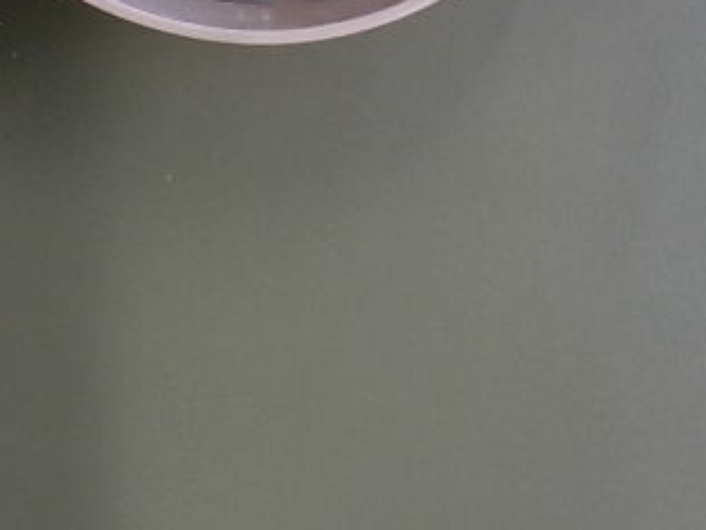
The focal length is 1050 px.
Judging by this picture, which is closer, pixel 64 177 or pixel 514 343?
pixel 64 177

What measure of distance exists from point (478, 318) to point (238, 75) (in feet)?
0.416

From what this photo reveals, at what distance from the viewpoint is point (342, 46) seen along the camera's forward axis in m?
0.376

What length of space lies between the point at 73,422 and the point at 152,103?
0.396ft

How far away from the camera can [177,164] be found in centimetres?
37.7

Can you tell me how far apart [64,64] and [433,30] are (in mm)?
132

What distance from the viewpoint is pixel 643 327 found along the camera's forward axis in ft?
1.320

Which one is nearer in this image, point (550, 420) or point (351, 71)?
point (351, 71)

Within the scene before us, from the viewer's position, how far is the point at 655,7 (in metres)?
0.384

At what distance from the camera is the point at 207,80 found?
37.4 cm

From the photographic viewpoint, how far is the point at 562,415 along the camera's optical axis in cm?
40.5

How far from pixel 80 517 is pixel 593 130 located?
0.240 meters

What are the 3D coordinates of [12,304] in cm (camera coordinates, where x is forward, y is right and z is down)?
(37.9, -12.3, 1.4)

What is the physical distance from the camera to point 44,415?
38.7 cm

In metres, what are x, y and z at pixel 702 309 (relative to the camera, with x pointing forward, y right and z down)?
(0.403, 0.135, 0.017)

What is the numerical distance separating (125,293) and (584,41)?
0.631 feet

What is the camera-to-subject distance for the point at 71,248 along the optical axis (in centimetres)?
37.8

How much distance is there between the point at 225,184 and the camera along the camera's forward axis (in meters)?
0.380

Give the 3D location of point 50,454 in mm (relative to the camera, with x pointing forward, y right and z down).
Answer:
(389, -111, 70)

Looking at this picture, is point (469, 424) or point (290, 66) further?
point (469, 424)

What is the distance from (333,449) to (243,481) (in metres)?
0.036
